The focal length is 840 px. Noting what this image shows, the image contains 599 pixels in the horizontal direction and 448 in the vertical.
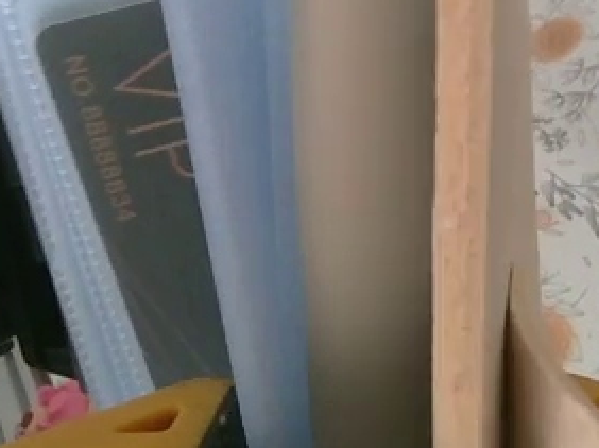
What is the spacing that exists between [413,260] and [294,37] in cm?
2.5

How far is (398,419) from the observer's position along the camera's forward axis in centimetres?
9.2

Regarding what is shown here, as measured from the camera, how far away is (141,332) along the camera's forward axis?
0.129 m

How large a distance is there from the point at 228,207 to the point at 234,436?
2.5 cm

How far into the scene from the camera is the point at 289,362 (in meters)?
0.089

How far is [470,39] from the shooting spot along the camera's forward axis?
66 mm

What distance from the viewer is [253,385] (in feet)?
0.298

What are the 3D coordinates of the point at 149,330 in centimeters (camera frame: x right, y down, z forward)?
(-2.2, 1.5, 13.0)

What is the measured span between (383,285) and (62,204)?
55 millimetres

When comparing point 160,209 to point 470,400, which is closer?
point 470,400

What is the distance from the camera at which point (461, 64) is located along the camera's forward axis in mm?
67

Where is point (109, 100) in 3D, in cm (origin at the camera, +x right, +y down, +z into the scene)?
(-2.6, -1.7, 11.8)

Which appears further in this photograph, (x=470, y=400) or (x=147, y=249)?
(x=147, y=249)

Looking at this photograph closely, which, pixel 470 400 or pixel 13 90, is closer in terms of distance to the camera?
pixel 470 400

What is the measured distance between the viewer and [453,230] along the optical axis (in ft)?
0.234

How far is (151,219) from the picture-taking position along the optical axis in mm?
125

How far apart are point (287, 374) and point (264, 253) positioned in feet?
0.043

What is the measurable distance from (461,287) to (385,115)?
0.018m

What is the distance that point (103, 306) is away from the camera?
0.127 metres

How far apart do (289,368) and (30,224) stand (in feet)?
0.333

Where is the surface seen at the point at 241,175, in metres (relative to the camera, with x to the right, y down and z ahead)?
(-0.006, -0.005, 0.085)
